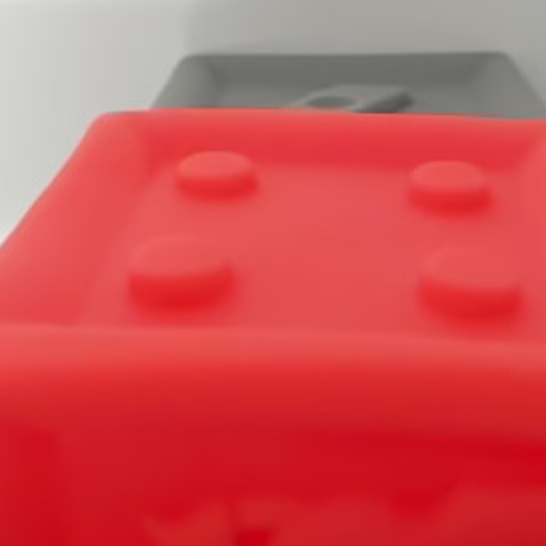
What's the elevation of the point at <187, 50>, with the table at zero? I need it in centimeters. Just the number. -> 0.0
